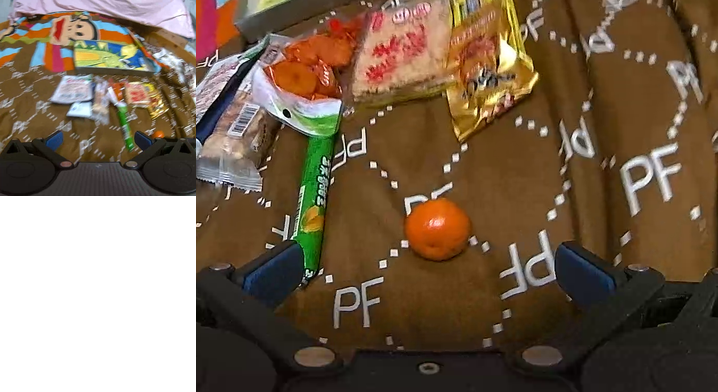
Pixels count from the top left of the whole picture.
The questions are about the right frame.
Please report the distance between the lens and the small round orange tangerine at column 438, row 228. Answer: 193 mm or so.
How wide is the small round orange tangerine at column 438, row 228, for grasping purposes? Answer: 34 mm wide.
